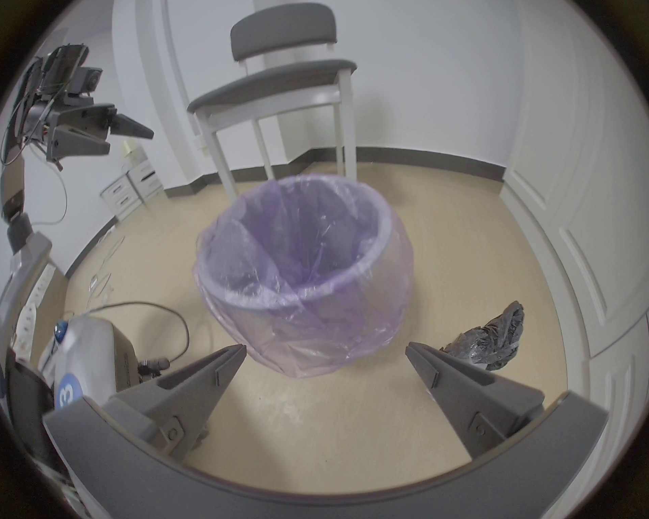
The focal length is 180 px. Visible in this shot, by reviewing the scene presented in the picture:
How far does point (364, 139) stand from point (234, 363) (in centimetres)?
109.5

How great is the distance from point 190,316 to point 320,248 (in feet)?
1.35

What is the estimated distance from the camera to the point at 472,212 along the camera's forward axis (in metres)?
0.54

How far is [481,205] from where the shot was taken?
555 millimetres

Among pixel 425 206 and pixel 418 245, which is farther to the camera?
pixel 425 206

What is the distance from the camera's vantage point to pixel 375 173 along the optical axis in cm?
82.2

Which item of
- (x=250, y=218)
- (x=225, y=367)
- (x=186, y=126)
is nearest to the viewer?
(x=225, y=367)

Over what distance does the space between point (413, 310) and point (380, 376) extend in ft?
0.50

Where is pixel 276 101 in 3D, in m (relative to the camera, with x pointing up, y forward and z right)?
(0.336, 0.289, -0.102)

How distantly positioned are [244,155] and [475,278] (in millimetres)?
1174

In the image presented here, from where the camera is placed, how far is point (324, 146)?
960 mm

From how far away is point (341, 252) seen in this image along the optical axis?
0.967 ft

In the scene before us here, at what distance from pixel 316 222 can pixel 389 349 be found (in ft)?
0.88

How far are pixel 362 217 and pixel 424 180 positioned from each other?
28.15 inches

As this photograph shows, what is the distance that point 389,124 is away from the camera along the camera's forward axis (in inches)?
29.45

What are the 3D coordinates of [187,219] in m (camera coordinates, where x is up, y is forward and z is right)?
(0.220, 0.809, -0.761)

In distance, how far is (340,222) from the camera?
0.919ft

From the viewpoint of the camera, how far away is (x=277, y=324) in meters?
0.13

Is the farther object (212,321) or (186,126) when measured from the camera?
(186,126)

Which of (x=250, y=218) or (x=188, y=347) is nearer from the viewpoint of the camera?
(x=250, y=218)

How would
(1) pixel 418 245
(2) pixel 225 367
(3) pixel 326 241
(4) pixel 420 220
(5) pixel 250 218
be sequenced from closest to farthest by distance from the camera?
(2) pixel 225 367
(5) pixel 250 218
(3) pixel 326 241
(1) pixel 418 245
(4) pixel 420 220

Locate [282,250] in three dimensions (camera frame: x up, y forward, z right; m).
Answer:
(0.014, 0.276, -0.067)

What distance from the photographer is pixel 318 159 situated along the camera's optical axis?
1024mm
